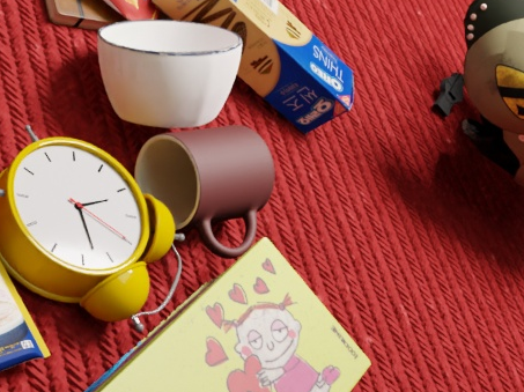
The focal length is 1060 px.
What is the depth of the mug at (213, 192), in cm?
81.3
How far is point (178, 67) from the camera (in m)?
0.808
